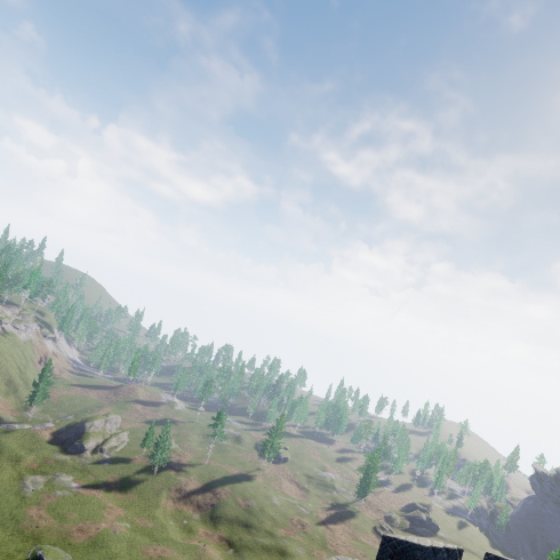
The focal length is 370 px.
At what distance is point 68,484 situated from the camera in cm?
5881

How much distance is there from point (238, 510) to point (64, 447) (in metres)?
34.4

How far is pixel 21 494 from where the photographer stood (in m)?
53.1

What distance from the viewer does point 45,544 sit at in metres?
44.6

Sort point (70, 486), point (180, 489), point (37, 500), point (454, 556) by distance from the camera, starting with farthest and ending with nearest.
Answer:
1. point (180, 489)
2. point (70, 486)
3. point (37, 500)
4. point (454, 556)

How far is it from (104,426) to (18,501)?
85.5ft

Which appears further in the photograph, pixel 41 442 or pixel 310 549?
pixel 41 442

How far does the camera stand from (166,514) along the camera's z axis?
61512 millimetres

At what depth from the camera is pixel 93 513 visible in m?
53.1

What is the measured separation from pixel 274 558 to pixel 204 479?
2368 centimetres

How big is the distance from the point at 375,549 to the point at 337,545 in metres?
8.03

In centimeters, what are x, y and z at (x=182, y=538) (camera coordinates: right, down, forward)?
(-1480, 4054, 5554)

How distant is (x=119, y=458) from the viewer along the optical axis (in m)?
71.1

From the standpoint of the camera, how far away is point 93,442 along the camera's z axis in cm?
7089

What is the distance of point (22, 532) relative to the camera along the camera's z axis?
150 feet

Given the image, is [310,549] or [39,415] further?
[39,415]

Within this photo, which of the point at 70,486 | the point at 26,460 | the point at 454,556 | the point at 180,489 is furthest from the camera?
the point at 180,489

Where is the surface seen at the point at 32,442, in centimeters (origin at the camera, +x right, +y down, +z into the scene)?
(-4366, 2970, 6758)

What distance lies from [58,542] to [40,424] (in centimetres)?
3593

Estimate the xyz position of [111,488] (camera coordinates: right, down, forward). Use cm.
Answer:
(-2789, 3556, 6186)

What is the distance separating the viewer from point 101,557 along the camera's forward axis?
144ft

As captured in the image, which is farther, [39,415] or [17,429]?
[39,415]

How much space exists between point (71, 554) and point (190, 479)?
29.7m
